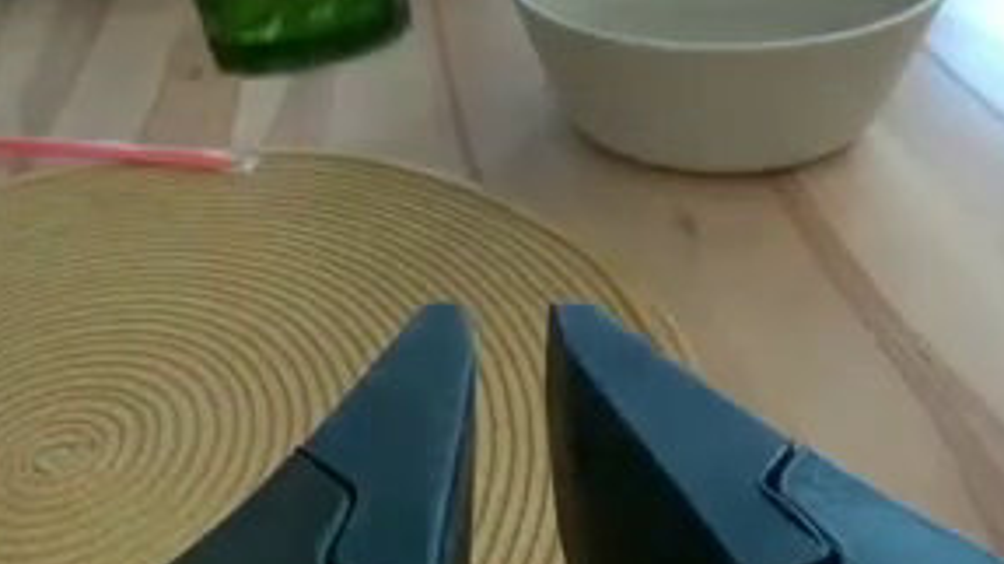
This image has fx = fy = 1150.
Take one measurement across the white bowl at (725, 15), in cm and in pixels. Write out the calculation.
True size ~ 13.5 cm
Edges: (529, 35), (921, 35)
Size in the image = 921 - 529 = 392 px
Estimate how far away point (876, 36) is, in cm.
37.7
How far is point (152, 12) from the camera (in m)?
0.649
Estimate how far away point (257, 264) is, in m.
0.404
